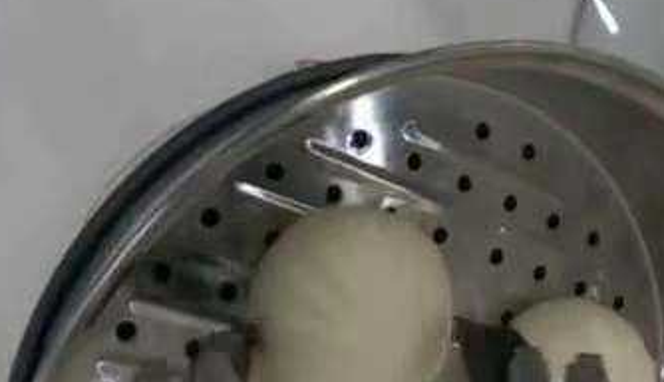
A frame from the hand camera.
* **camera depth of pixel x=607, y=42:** 18 inches
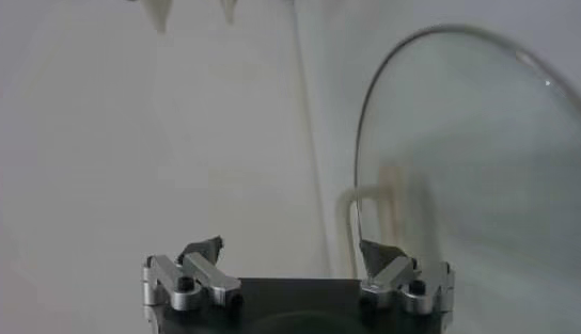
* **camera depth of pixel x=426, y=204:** 11 inches
